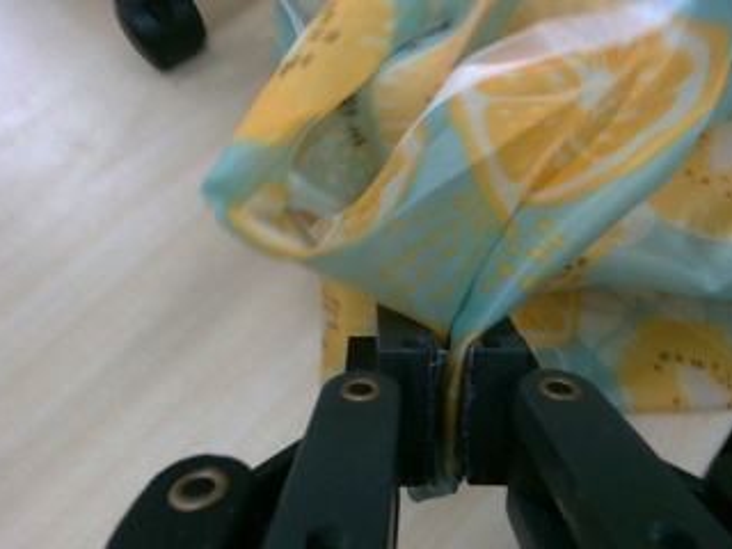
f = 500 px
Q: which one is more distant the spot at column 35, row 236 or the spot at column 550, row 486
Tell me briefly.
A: Farther: the spot at column 35, row 236
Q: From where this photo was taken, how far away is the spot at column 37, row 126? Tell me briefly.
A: Approximately 9.3 in.
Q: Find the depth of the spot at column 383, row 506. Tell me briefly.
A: Around 2.0 in.
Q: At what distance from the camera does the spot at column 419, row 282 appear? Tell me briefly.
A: Roughly 3.4 in from the viewpoint.
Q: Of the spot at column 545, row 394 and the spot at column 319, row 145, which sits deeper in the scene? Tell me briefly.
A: Farther: the spot at column 319, row 145
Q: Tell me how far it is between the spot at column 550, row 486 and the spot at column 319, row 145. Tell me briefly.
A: Close to 2.9 in.
